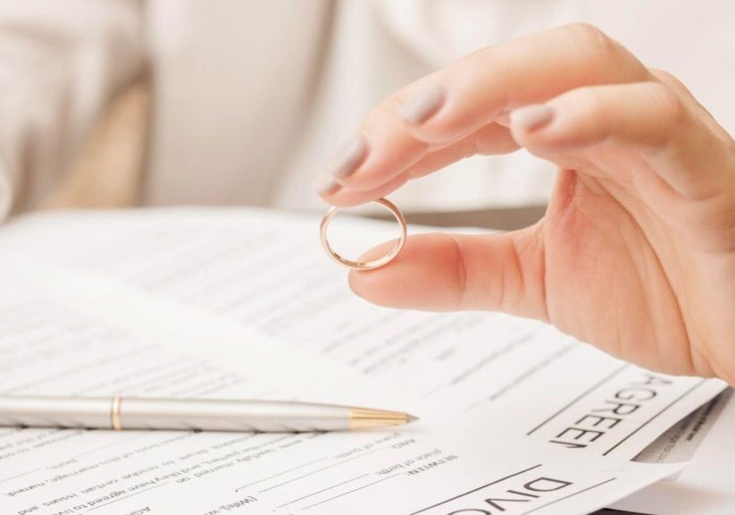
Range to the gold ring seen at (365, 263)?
13.4 inches.
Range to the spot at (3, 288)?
17.5 inches.
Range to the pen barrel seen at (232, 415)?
12.6 inches.
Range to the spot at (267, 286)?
17.6 inches.
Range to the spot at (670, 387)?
13.5 inches.
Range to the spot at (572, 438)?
12.3 inches.
